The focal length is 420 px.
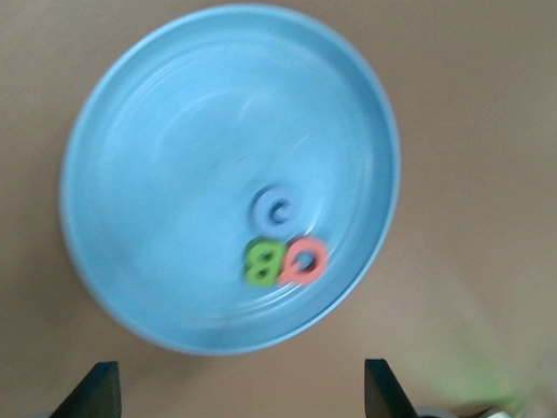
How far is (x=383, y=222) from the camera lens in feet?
0.92

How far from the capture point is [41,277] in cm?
22.1

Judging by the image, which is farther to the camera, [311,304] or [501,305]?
[501,305]

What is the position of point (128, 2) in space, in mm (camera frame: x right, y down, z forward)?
(-75, -103, 206)

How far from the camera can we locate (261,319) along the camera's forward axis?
10.81 inches

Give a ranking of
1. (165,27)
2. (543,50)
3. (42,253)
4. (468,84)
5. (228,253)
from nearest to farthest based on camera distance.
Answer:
(165,27) → (42,253) → (228,253) → (468,84) → (543,50)

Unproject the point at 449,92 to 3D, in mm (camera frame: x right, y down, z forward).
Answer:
(124, -85, 306)

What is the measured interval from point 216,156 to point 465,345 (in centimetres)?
30.6

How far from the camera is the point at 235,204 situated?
255 millimetres

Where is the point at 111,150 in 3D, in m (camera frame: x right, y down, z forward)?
(-0.087, -0.030, 0.214)

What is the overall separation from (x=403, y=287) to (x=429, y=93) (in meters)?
0.15

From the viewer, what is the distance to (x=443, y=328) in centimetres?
37.3

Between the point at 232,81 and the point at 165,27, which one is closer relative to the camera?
the point at 165,27

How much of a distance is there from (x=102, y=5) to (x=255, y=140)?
0.343 ft

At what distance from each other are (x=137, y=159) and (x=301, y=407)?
230 mm

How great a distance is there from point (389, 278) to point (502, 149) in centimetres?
14.3

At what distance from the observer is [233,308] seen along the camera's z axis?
26.8 centimetres

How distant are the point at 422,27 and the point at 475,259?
0.659 ft

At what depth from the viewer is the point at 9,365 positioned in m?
0.23

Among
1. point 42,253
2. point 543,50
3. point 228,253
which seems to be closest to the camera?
point 42,253

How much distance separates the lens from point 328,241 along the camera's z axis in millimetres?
286

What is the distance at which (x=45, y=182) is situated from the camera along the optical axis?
211 mm
